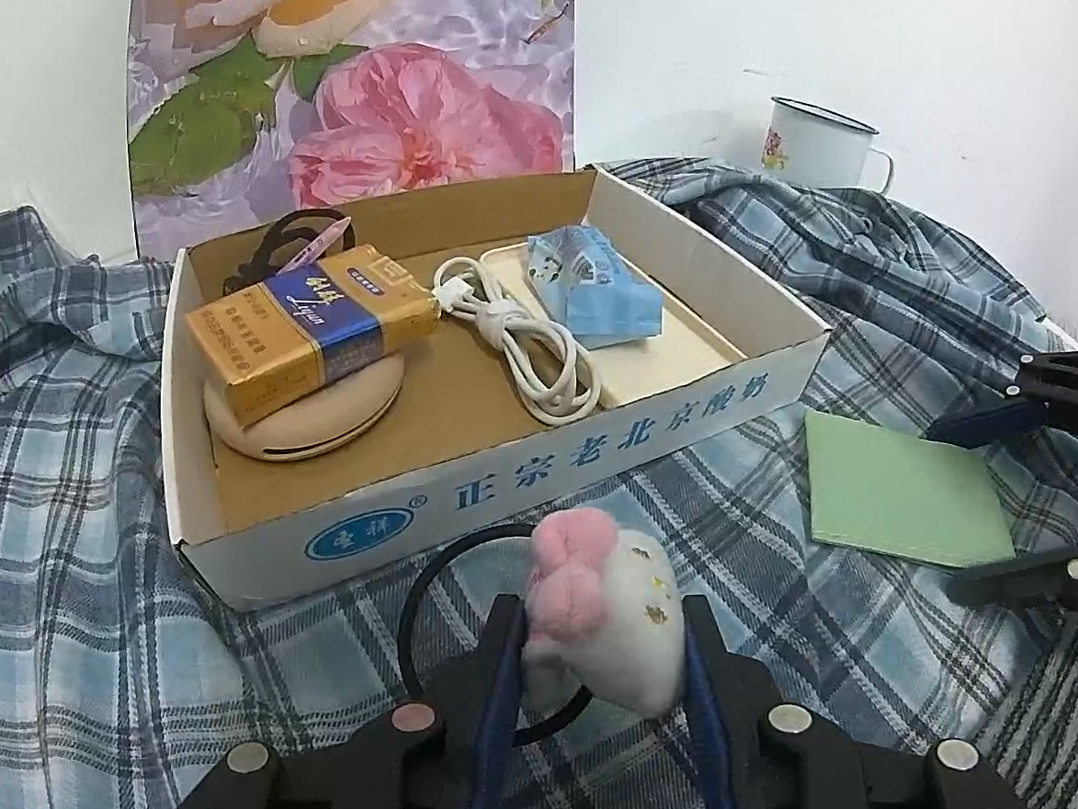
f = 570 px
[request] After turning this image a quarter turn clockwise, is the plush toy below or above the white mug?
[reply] Above
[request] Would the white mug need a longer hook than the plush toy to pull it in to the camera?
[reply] Yes
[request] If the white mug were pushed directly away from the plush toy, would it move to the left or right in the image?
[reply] Right
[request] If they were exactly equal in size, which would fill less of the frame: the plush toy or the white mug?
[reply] The white mug
